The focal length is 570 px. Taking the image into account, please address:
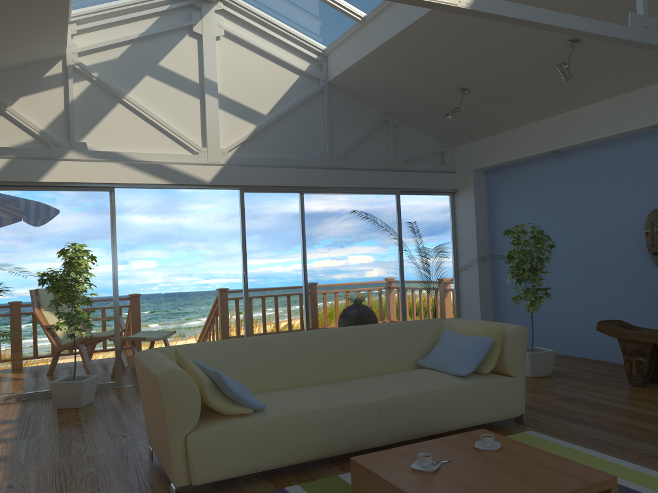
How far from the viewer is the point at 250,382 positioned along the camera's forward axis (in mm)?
3567

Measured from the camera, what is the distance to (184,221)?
12.4 meters

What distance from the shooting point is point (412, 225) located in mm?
6601

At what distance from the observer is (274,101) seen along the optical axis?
6.46 m

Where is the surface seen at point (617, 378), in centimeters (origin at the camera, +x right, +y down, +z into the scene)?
(251, 115, 496)

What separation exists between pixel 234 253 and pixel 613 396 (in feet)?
30.9

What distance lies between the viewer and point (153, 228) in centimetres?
1218

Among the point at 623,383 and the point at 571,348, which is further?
the point at 571,348

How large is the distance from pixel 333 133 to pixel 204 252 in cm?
656

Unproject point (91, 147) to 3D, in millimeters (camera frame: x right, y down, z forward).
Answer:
(-2327, -973, 5586)

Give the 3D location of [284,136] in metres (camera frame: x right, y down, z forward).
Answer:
(-0.50, -1.26, 6.49)

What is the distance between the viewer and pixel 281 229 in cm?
639

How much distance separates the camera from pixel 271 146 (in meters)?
6.42

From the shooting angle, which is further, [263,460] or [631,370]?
[631,370]

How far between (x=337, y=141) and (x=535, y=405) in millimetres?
3813

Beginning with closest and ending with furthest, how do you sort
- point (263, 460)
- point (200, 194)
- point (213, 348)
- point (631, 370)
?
point (263, 460) → point (213, 348) → point (631, 370) → point (200, 194)

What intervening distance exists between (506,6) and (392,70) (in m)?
3.44

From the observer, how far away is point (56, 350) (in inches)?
212

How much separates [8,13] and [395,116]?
14.1 ft

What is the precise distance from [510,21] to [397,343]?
2.28 m

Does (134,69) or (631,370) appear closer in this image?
(631,370)

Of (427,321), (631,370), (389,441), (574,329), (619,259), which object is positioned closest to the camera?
(389,441)

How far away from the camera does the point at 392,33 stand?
543 cm
